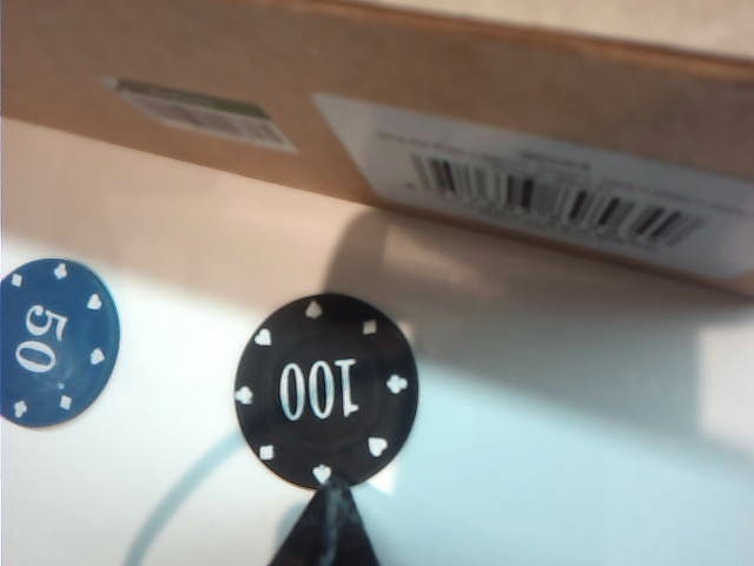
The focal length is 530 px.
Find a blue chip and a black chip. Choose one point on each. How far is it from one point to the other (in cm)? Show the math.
Blue chip: at (61, 330), depth ≈ 12.4 cm
Black chip: at (325, 395), depth ≈ 10.9 cm
Offset in the image plane ≈ 6.3 cm
Depth offset = 12.4 - 10.9 = 1.5 cm
Straight-line distance = √(offset in the image plane² + depth offset²) = √(6.3² + 1.5²) = 6.5 cm
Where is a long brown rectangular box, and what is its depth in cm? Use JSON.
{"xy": [606, 147], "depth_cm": 5.5}
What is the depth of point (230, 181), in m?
0.121
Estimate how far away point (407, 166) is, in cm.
8.0
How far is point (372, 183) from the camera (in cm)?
9.5
